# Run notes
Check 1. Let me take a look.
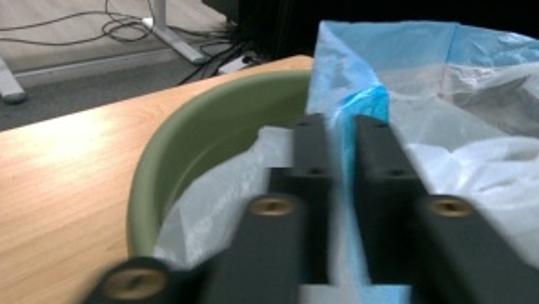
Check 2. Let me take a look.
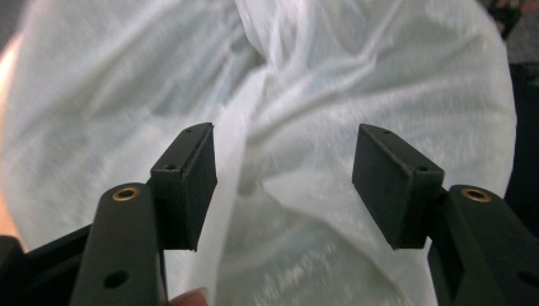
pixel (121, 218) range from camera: 6.4 cm
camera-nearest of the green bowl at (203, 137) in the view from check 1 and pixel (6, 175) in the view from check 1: The green bowl at (203, 137) in the view from check 1
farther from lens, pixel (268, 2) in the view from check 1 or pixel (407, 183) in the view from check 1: Pixel (268, 2) in the view from check 1
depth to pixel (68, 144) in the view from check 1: 46.2 cm
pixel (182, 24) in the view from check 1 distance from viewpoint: 222.8 cm
